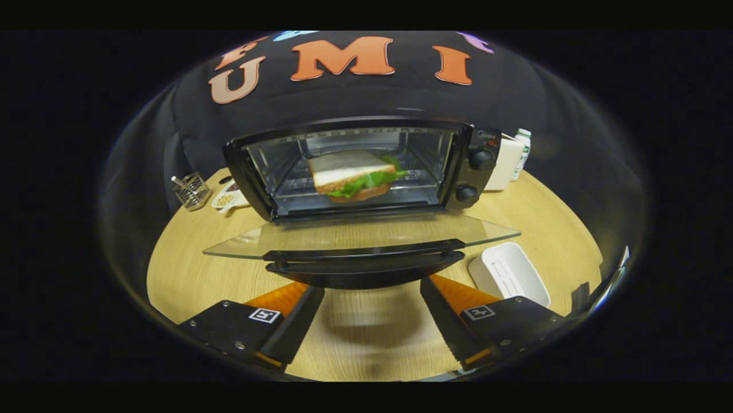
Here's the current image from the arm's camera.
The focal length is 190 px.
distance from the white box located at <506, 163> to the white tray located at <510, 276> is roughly 26.6 cm
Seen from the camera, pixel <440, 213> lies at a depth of 31.7 cm.
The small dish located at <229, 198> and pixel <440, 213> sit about 50.4 cm from each other.
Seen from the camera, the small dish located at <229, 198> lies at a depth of 39.3 cm.
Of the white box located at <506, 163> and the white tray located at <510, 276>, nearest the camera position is the white tray.
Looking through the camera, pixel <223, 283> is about 21.4 cm away.
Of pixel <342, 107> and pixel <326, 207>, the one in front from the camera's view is pixel <326, 207>.
